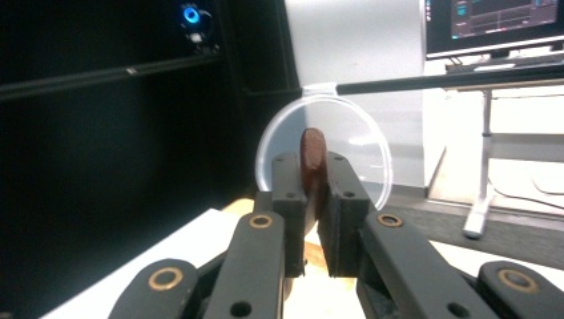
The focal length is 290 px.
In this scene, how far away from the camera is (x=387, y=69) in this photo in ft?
5.359

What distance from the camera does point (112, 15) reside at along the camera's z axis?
3.561ft

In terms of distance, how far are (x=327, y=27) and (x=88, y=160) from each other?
139.4cm

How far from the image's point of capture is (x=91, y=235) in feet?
3.639

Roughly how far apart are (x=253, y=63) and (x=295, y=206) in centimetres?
160.1

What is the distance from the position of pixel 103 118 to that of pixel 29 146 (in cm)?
24.4

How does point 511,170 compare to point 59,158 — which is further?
point 511,170

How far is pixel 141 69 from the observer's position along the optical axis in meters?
1.163

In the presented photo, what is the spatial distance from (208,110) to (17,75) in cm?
74.9

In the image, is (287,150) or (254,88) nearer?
(287,150)

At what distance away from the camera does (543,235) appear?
1433 millimetres

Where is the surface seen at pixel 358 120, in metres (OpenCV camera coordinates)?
(0.074, -0.038, 0.280)

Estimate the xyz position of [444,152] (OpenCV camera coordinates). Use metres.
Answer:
(1.239, -0.052, 2.183)

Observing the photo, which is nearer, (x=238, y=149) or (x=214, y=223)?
(x=214, y=223)

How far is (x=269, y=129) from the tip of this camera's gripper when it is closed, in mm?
243

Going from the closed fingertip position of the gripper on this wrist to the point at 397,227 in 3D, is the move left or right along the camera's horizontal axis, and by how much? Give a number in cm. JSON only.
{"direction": "right", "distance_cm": 1.9}

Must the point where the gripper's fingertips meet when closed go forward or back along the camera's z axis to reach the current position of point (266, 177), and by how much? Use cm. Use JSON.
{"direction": "forward", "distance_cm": 24.0}

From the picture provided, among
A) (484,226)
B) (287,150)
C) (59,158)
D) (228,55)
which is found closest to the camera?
(287,150)

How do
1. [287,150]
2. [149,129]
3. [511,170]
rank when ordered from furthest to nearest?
[511,170]
[149,129]
[287,150]

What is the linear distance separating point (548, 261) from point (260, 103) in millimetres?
1541

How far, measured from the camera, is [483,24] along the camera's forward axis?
141.1 cm

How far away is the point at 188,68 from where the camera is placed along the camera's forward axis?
1.388 metres

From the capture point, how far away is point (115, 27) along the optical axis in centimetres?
109.7

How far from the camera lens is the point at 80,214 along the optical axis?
42.27 inches

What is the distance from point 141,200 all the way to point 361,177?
1.210 metres

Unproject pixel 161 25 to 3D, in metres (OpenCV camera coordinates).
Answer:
(-0.520, -0.578, 1.247)

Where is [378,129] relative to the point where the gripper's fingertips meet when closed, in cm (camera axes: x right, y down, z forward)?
(8.0, -3.4, 15.3)
